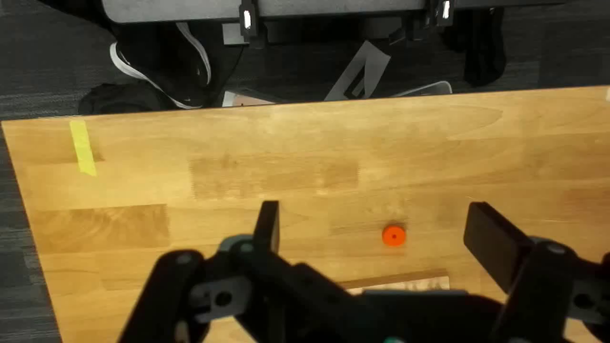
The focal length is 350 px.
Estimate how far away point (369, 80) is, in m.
1.30
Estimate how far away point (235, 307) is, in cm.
11.6
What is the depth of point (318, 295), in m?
0.09
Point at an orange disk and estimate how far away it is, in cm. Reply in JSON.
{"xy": [394, 235], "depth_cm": 58.5}
